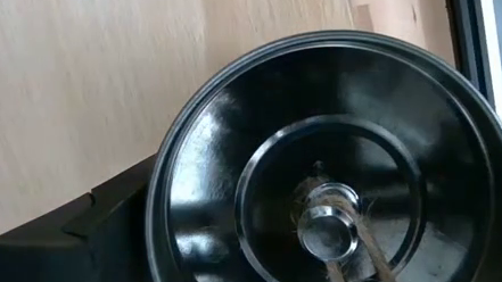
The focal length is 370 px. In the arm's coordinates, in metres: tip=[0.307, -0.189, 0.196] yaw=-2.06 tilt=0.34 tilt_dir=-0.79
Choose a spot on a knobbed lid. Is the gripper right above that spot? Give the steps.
Knobbed lid: pixel (334, 188)
Spot straight below the gripper: (324, 157)
Offset right in the image ≈ -0.005 m (as if seen from straight overhead; perspective puts the point's pixel right of the landing spot)
Offset up in the image ≈ 0.001 m
Image right, in the arm's axes = (cos(yaw), sin(yaw)) = (cos(-2.06), sin(-2.06)) = (-0.470, -0.883)
Image up, in the arm's axes = (-sin(yaw), cos(yaw)) = (0.883, -0.470)
Move = offset right × image right + offset up × image up = -0.005 × (-0.470, -0.883) + 0.001 × (0.883, -0.470) = (0.003, 0.004) m
Goal = tip + move = (0.307, -0.189) + (0.003, 0.004) = (0.310, -0.185) m
Distance to move = √(0.003² + 0.004²) = 0.005 m
Lined up (within 0.02 m)? 0.005 < 0.02, so yes
